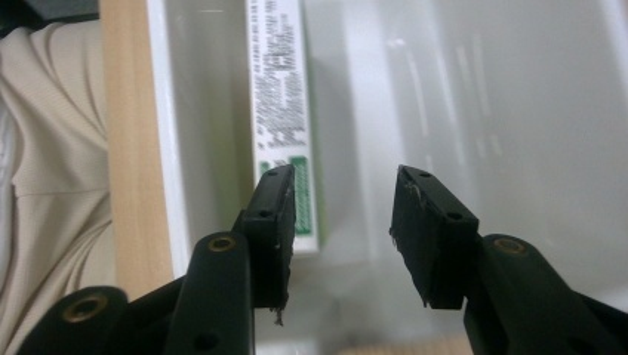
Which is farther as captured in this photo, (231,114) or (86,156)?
(86,156)

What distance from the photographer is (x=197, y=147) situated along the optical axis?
0.828 ft

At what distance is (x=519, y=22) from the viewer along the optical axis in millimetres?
258

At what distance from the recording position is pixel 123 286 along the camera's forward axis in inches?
9.56

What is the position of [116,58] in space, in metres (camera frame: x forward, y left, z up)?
(0.263, 0.163, 0.098)

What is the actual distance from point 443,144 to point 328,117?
0.300 ft

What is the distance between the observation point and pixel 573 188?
241 mm

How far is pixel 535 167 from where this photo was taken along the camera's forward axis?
244 millimetres

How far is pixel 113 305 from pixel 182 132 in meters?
0.215

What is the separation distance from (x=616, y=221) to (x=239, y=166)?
11.25 inches

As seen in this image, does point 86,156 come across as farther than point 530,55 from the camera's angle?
Yes

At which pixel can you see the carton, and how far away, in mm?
[277,96], 154 mm

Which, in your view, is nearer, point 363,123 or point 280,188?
point 280,188

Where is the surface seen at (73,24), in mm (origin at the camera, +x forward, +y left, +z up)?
(323, 243, 155)

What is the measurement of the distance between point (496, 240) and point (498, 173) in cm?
19.9

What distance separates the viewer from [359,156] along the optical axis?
0.248 meters

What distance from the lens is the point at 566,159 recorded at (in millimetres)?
244

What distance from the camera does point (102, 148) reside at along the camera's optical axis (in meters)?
0.301
